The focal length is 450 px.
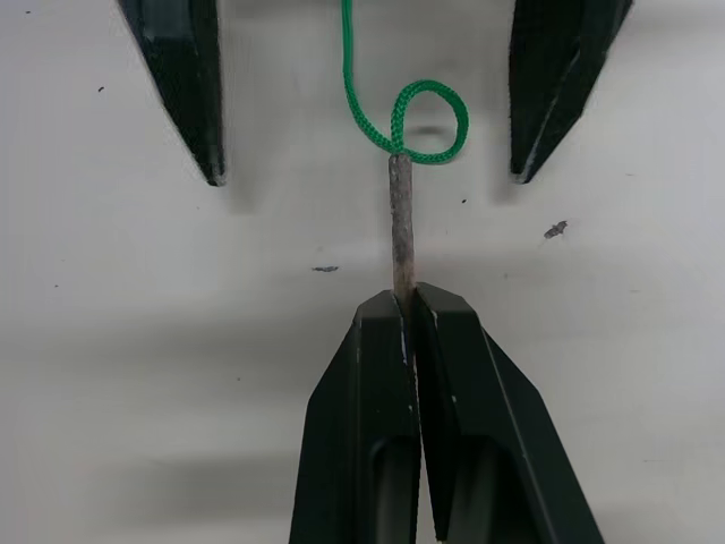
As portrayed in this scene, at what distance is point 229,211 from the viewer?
0.354 ft

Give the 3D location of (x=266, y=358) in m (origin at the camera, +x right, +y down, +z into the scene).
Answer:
(-0.022, 0.021, 0.104)

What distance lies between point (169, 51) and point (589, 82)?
0.248ft

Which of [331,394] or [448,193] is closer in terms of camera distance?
[331,394]

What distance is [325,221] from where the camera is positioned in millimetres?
109

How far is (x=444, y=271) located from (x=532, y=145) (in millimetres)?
35

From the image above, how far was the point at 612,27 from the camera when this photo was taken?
7.8 centimetres

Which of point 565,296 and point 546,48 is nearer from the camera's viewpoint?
point 546,48

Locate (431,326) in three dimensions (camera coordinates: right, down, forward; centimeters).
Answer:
(1.2, 1.0, 7.6)

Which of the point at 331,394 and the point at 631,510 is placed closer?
the point at 331,394

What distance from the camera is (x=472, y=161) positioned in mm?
113

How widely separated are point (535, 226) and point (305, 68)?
0.235ft

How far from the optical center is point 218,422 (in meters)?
0.101

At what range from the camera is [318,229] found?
109 millimetres

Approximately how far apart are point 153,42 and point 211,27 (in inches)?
0.51

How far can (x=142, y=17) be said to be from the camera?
0.240 feet

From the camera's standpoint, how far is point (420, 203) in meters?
0.111
